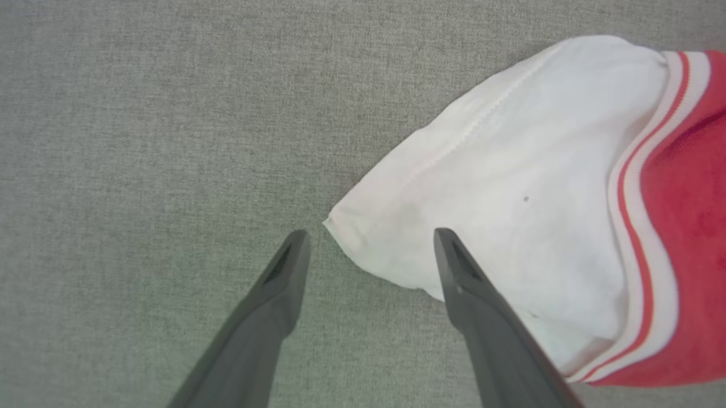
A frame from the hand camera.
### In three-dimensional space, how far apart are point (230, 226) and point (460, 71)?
11.5 cm

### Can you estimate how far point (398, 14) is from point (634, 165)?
11.3 cm

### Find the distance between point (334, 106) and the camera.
12.9 cm

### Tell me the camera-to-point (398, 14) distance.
12.9 cm

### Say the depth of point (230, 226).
13.1 cm

